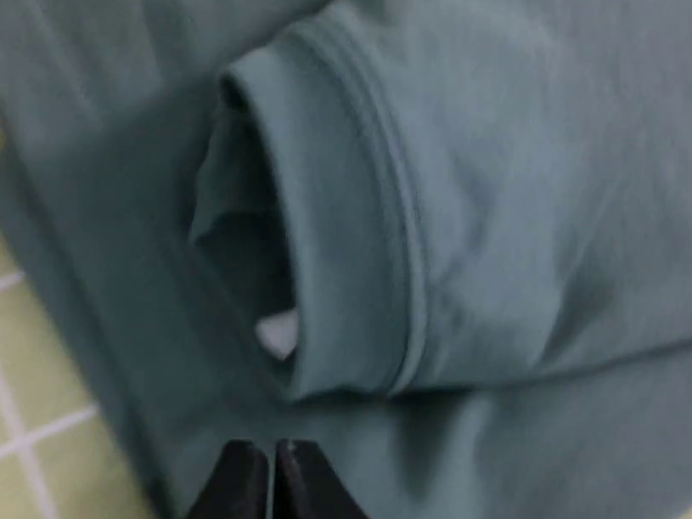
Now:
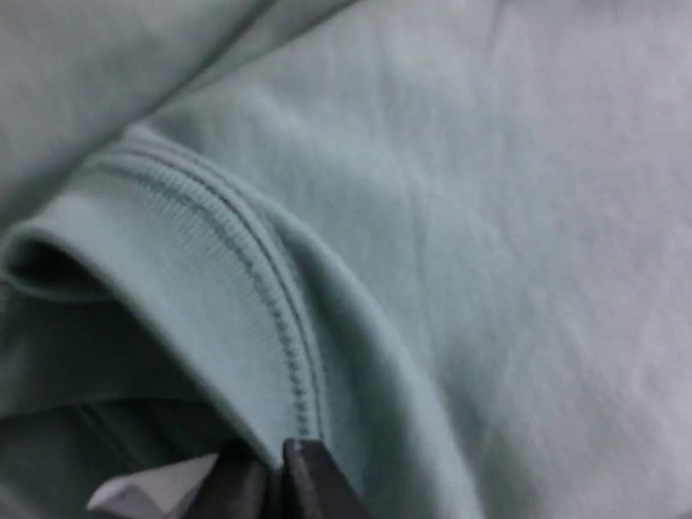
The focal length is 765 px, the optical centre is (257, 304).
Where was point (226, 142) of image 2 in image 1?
[391, 15]
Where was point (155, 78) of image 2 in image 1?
out of view
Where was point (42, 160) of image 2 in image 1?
[255, 33]
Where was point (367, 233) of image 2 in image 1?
[498, 87]
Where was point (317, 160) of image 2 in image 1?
[462, 29]
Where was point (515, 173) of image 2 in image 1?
[629, 42]
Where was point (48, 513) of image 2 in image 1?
[251, 288]
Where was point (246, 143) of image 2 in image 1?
[407, 16]
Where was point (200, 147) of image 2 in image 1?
[372, 19]
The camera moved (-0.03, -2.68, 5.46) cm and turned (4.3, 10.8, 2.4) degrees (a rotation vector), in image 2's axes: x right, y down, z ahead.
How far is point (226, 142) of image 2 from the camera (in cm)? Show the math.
Match in image 1: (391, 15)
Lens distortion: small
With the camera's turn undone = (391, 15) rotated by (-4.3, -10.8, -2.4) degrees = (233, 80)
Parallax in y = 80 − 142 = -62 px
Pixels from centre = 80 − 304 = -224 px
Depth = (focal length × move down − pixels from centre × move ahead) ÷ parallax = (765 × (-2.68) − (-224) × 5.46) ÷ (-62) = (-2050.2 − (-1223.04)) ÷ (-62) = -827.16 ÷ (-62) = 13.3 cm
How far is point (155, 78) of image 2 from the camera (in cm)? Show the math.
Match in image 1: out of view, so can't triangulate
Depth by eye ≈ 14.7 cm
